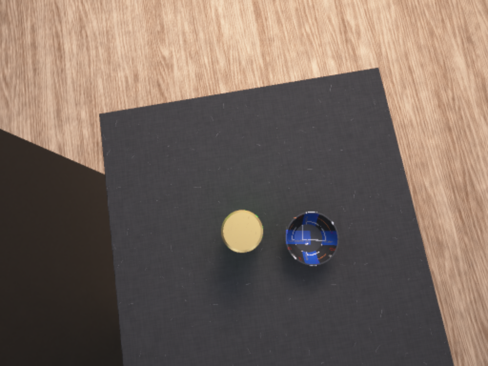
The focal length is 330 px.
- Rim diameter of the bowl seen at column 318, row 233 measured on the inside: 10 cm
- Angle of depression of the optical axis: 80°
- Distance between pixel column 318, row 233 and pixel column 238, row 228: 19 cm
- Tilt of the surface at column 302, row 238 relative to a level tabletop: 0°
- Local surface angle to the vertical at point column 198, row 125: 90°
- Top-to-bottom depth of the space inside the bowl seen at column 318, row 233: 4 cm
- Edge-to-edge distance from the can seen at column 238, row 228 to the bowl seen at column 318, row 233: 5 cm
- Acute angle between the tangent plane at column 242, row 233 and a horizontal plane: 0°
